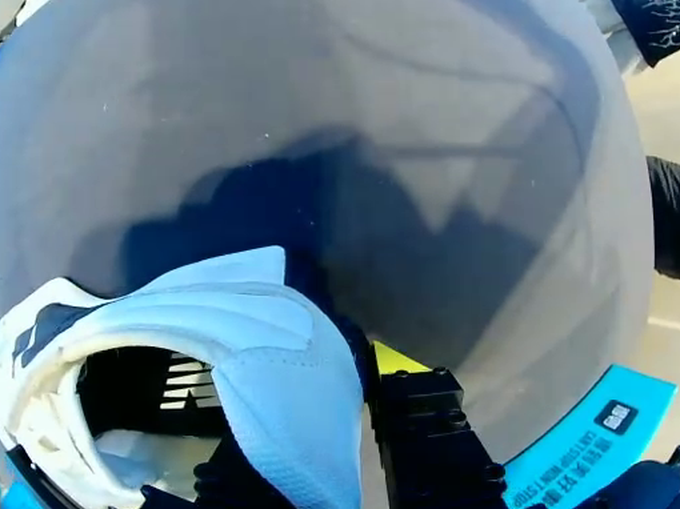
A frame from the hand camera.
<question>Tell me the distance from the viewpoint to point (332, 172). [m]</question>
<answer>0.151 meters.</answer>
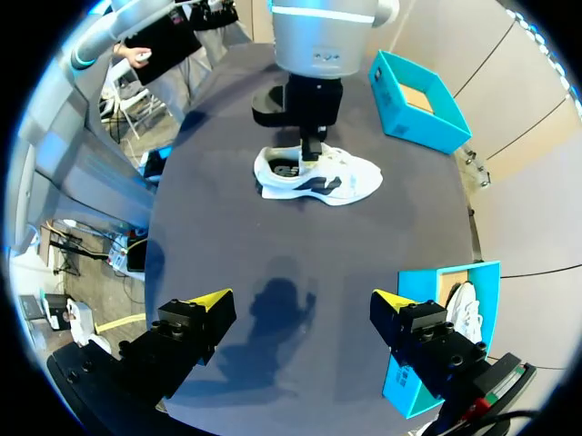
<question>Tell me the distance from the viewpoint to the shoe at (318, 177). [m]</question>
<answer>0.363 meters.</answer>
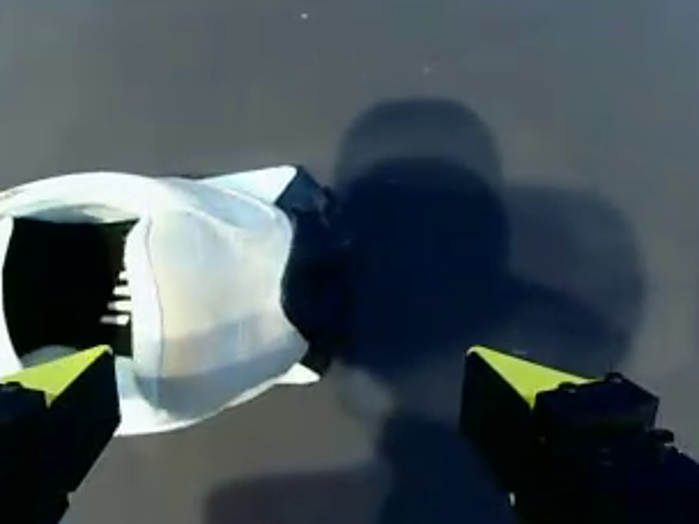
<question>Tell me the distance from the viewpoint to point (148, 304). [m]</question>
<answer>0.104 meters.</answer>
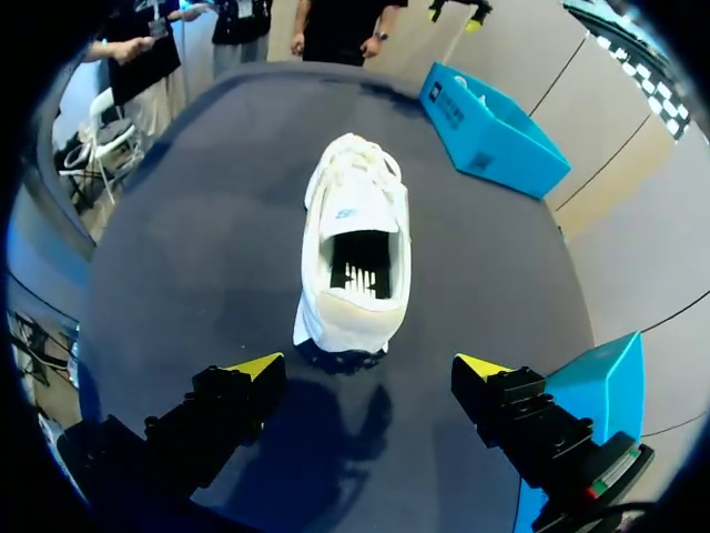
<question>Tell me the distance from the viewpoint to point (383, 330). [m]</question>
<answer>0.136 meters.</answer>
